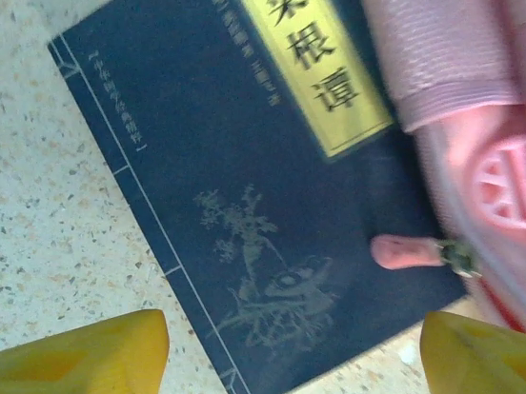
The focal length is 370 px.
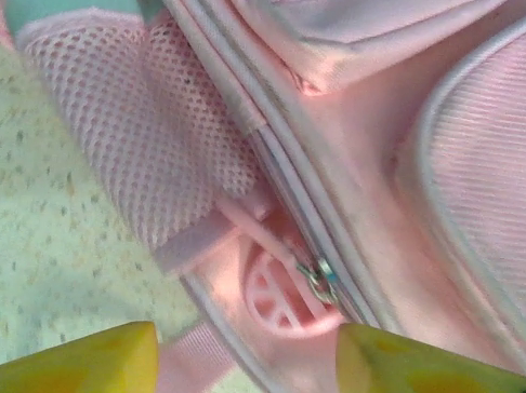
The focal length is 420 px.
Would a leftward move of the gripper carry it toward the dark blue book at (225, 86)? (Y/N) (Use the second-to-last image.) Y
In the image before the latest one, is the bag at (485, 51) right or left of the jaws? Right
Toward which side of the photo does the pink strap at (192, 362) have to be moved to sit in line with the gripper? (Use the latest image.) Right
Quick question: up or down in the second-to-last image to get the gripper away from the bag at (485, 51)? Down
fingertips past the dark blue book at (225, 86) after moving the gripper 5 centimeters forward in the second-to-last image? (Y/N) N
